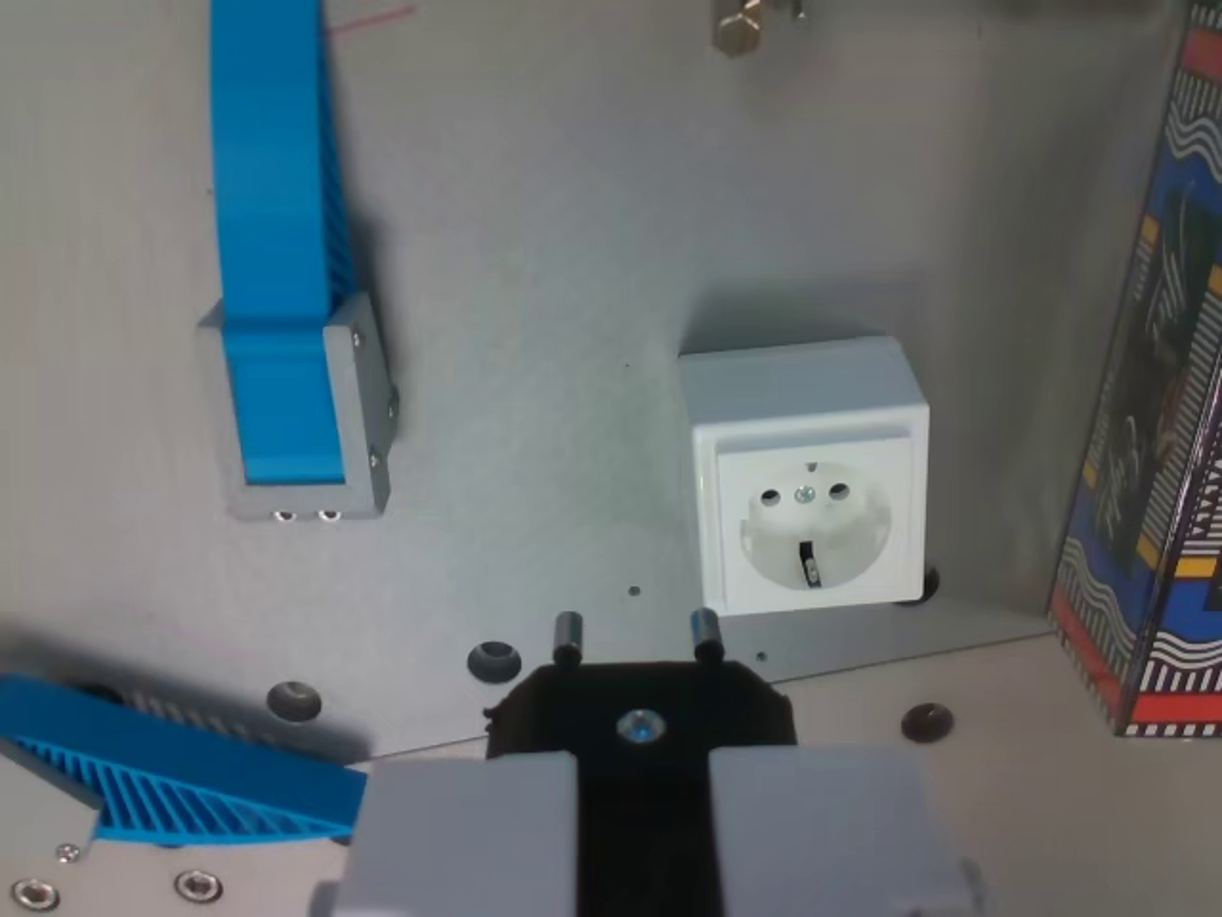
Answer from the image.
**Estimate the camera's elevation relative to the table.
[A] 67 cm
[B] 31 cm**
B

